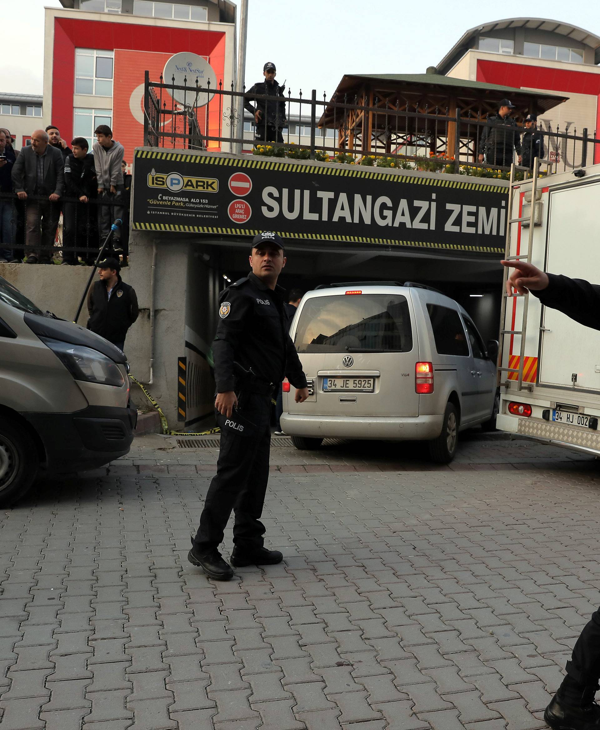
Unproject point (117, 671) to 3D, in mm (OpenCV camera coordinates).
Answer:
(-745, 1250, 3072)

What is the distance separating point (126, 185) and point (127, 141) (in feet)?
109

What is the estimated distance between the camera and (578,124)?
38188 mm

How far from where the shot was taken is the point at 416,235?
11.5 m

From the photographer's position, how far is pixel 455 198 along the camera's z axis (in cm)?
1173

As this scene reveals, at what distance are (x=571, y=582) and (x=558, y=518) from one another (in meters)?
1.67

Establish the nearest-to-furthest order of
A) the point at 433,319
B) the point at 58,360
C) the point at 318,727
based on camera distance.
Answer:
the point at 318,727
the point at 58,360
the point at 433,319

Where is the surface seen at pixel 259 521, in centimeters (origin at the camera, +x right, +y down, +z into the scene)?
(-26, 99, 477)

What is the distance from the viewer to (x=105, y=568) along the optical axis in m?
4.44

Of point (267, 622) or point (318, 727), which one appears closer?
point (318, 727)

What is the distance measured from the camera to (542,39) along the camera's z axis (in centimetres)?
4478

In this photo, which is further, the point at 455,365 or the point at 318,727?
the point at 455,365

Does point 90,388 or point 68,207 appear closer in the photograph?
point 90,388

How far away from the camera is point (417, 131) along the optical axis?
1279cm

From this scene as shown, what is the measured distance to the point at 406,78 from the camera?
16.1m

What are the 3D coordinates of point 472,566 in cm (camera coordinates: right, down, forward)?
(106, 124, 464)

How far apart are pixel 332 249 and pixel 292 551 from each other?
706 centimetres

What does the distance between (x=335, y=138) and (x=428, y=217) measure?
12.6 ft

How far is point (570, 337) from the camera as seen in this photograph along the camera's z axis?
24.6 feet

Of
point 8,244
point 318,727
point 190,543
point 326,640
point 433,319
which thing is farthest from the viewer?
point 8,244

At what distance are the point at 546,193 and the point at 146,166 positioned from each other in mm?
5319

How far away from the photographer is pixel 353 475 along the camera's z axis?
7.72 meters

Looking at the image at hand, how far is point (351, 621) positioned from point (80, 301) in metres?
7.69
